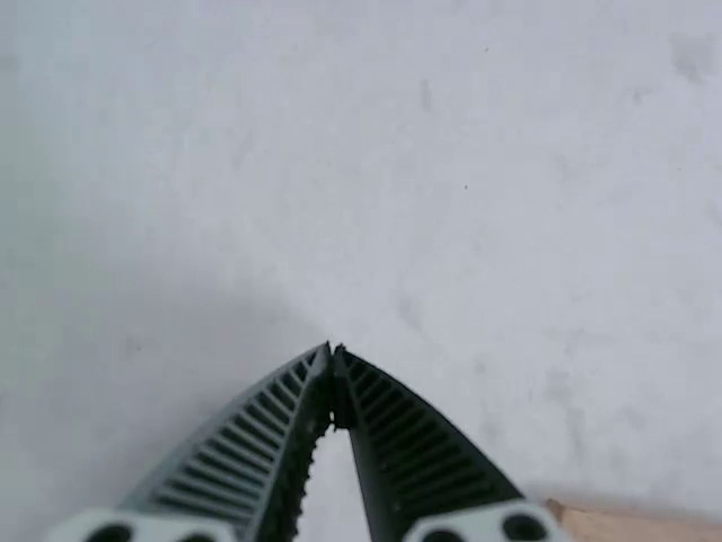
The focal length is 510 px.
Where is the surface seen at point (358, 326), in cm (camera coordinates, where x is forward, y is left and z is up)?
(14.6, 0.1, -1.6)

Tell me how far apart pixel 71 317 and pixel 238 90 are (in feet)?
0.26

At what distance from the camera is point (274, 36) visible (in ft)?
0.51

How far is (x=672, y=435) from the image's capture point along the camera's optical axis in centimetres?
15.8

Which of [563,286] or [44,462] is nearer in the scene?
[44,462]

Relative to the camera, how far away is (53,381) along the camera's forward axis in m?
0.13

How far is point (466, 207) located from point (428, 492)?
96mm

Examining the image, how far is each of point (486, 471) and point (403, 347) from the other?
0.06 m

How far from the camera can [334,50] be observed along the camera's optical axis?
0.518 feet

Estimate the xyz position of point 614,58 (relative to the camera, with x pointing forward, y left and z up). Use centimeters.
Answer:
(17.4, -8.6, 7.3)

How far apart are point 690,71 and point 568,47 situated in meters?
0.05

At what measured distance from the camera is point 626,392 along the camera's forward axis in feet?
0.52

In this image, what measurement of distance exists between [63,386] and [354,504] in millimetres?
82

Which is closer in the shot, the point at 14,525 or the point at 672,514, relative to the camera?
the point at 14,525

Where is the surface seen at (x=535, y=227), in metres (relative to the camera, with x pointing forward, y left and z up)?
(0.160, -0.055, 0.014)

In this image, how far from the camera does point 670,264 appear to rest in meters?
0.17

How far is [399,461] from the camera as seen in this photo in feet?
0.29

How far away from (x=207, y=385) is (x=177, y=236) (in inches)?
1.64

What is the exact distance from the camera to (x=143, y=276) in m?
0.14

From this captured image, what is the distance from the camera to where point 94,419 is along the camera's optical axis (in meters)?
0.13
